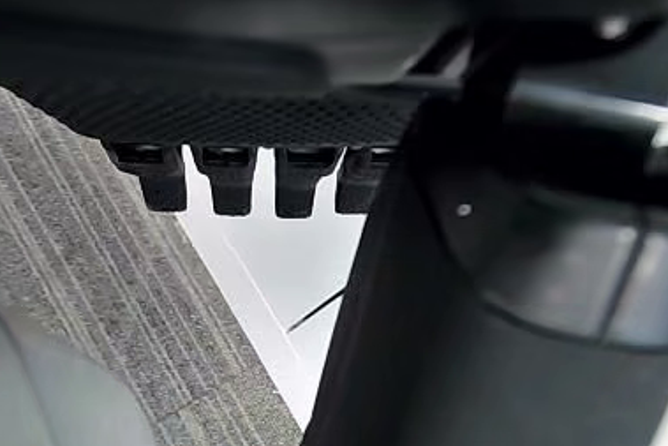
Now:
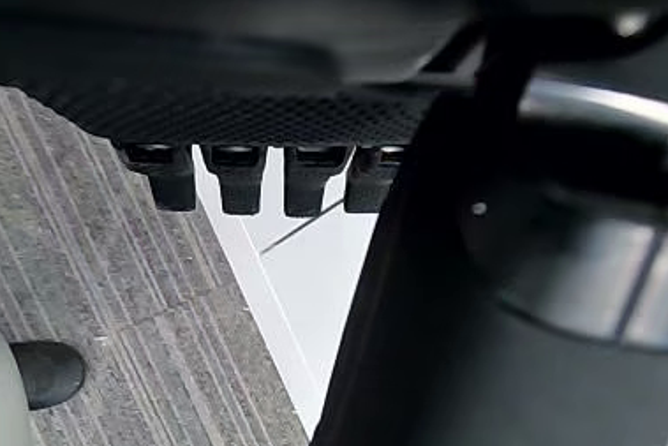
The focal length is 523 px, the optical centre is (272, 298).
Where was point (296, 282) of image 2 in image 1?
hidden
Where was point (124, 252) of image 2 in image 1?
[141, 345]
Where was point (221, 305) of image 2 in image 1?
[248, 391]
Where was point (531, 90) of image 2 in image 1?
moved
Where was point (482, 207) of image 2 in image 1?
on the gripper
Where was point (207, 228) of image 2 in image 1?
[225, 310]
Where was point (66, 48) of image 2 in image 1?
on the gripper
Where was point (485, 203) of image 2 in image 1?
on the gripper
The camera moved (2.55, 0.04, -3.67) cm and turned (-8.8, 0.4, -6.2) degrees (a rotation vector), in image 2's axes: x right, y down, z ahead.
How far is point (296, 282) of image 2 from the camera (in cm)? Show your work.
In image 1: hidden, so can't triangulate
Estimated depth ≈ 51.1 cm
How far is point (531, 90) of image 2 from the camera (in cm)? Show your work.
In image 1: it moved, so can't triangulate
Estimated depth ≈ 4.5 cm
